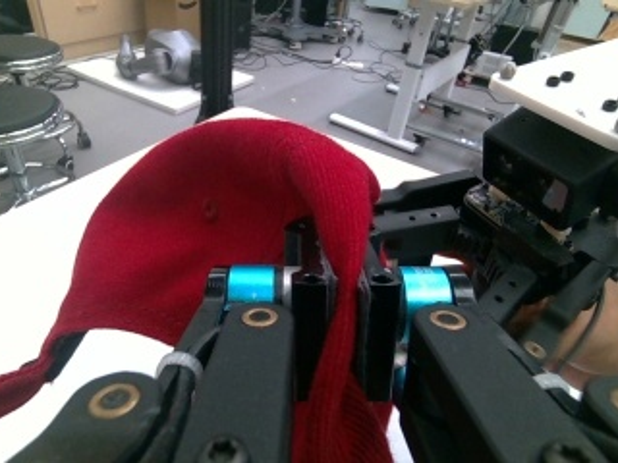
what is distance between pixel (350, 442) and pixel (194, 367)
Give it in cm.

4.0

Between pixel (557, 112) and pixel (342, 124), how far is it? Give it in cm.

227.5

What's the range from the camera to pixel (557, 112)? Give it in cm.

14.4

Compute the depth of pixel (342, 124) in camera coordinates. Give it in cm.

234.7

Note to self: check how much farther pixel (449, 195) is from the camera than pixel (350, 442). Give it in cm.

12.1

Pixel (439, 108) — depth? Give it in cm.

267.9

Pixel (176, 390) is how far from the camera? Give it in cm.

6.3

